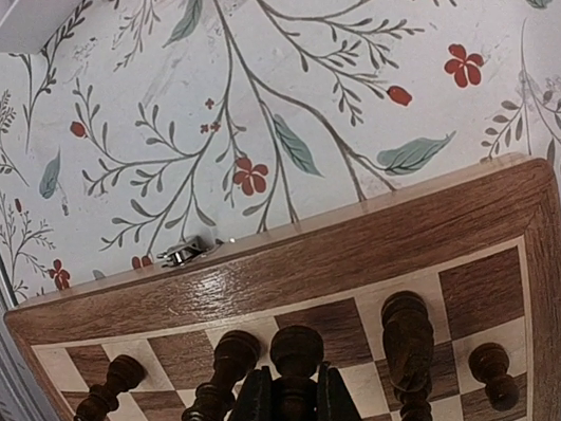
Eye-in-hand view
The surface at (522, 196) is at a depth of 10 cm.
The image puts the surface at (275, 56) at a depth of 13 cm.
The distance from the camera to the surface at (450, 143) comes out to 13 cm.
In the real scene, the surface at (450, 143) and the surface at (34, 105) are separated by 20 cm, point to point.
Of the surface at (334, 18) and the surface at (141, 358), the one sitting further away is the surface at (141, 358).
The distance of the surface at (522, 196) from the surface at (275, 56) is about 10 cm.
